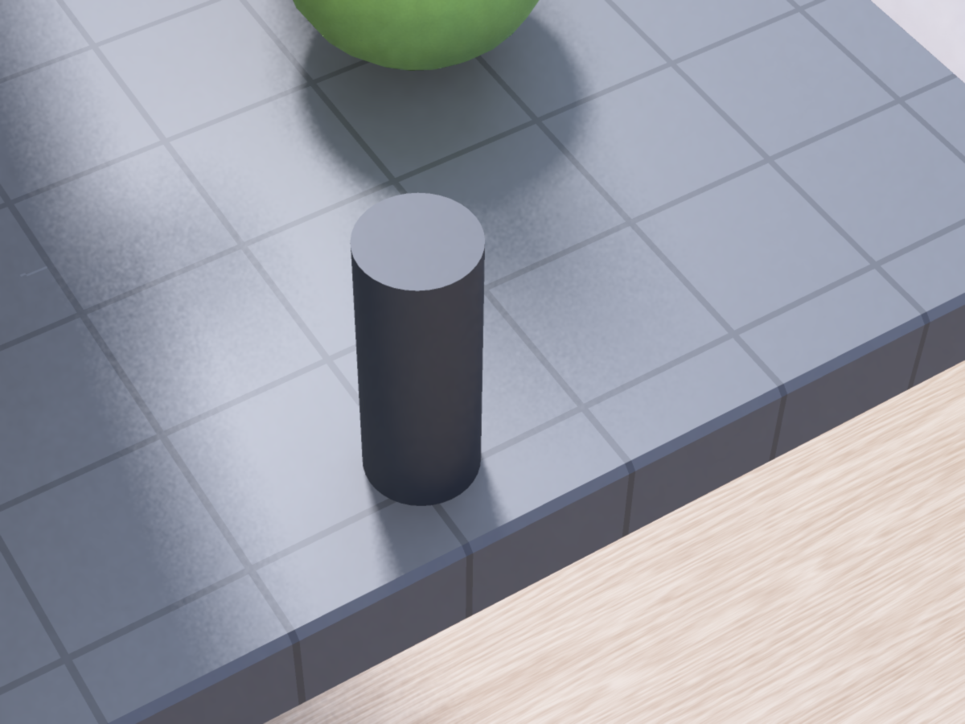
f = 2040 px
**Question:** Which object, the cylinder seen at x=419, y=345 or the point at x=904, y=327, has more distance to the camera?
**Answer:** point at x=904, y=327

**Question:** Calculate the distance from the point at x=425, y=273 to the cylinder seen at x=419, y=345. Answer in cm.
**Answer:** 1.8

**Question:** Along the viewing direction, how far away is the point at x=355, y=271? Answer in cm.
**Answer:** 42.4

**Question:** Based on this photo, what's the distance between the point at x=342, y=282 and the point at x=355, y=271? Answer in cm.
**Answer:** 9.4

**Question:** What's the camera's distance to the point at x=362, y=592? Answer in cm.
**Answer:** 45.7

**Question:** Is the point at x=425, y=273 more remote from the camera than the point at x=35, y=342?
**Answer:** no

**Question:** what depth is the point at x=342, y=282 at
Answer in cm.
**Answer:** 51.8

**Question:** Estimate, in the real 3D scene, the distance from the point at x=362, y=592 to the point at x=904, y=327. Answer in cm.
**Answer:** 15.5

